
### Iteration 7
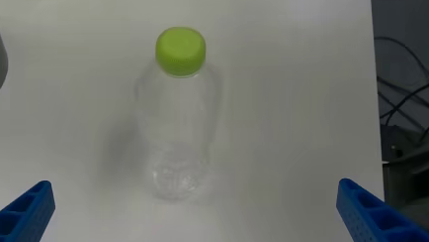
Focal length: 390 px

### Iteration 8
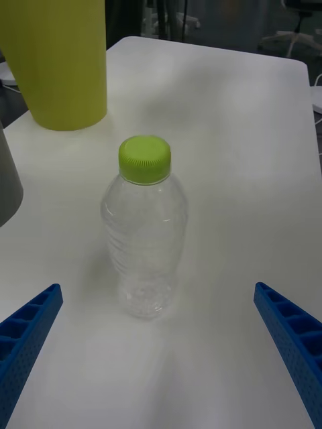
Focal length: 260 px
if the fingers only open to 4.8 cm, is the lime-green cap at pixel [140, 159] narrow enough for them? Yes
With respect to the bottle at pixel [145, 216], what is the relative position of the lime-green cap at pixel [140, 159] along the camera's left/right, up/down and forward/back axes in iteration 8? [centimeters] Left 0.2 cm, up 3.2 cm, back 2.3 cm
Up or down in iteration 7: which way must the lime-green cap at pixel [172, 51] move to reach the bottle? Down
